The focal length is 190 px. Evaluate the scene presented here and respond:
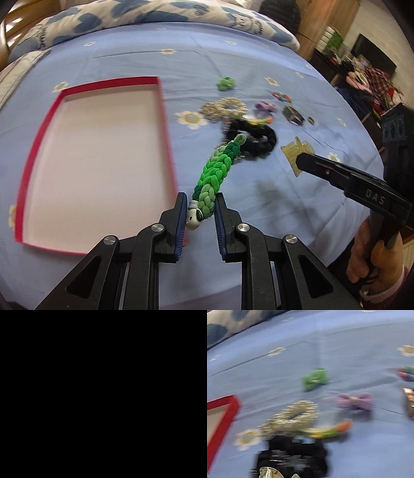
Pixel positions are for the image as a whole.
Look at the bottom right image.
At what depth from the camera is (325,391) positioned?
308 millimetres

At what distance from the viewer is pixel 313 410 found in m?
0.260

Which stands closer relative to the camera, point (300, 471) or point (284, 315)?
point (300, 471)

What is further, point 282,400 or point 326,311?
point 326,311

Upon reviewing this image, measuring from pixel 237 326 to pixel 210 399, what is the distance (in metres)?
0.568

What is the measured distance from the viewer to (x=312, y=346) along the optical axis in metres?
0.462

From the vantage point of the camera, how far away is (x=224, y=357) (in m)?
0.655

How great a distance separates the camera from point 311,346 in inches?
18.24

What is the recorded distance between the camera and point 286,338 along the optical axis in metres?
0.571

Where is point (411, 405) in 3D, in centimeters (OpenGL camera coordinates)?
(12.2, -0.6, -21.4)

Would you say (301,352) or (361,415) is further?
(301,352)

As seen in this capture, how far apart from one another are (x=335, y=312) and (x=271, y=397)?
1.524 feet

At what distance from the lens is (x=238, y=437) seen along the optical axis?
0.922 ft

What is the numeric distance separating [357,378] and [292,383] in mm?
118

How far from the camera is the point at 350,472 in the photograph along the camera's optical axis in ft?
0.591

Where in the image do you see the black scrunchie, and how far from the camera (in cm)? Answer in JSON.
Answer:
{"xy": [304, 462], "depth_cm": 19.0}

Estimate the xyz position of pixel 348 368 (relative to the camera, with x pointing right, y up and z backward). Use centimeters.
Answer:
(6.6, 4.6, -34.1)

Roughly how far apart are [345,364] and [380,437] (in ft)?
0.585
